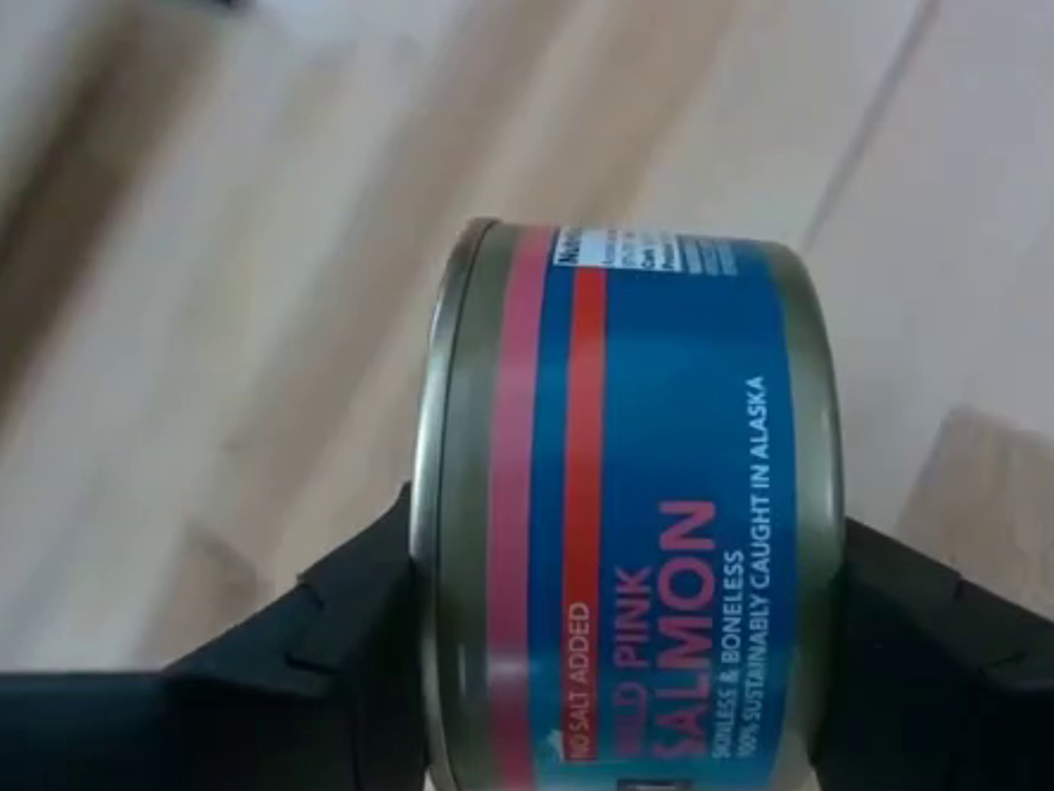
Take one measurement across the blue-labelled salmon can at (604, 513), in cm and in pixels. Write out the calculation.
Physical size ≈ 4.5 cm
Opposite edges: (411, 513), (841, 513)
Apparent size = 841 - 411 = 430 px
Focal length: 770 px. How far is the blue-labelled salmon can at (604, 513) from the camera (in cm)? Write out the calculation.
Depth = focal length · physical size / apparent size = 770 · 4.5 / 430 = 8.1 cm
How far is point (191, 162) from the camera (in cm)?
25.4
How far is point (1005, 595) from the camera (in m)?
0.146
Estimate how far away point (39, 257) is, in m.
0.269
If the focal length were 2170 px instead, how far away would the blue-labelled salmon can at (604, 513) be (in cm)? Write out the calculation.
Depth = focal length · physical size / apparent size = 2170 · 4.5 / 430 = 22.7 cm
